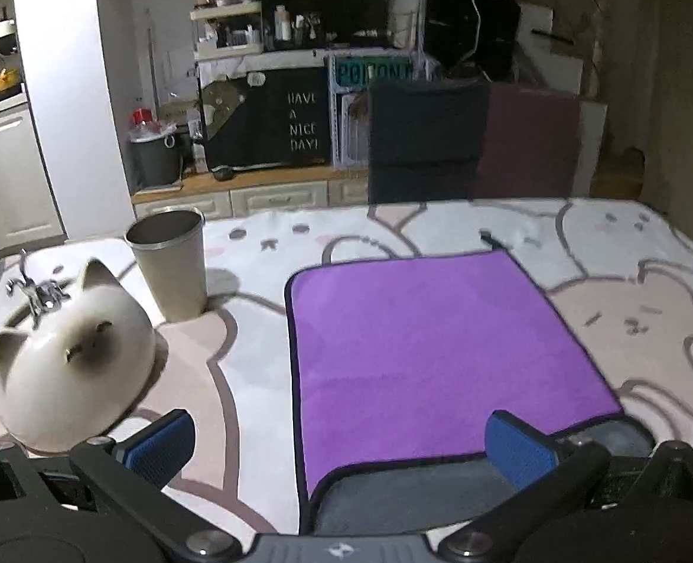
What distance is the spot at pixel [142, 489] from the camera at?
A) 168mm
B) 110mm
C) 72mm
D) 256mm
C
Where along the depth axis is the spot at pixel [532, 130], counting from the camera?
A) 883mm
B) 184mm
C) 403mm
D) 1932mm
D
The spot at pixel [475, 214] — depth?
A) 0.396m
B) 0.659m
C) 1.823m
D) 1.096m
B
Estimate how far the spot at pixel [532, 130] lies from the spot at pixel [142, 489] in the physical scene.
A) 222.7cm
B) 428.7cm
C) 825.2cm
A
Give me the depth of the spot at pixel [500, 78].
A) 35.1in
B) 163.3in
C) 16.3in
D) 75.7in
D
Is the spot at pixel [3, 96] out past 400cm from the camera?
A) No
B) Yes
A
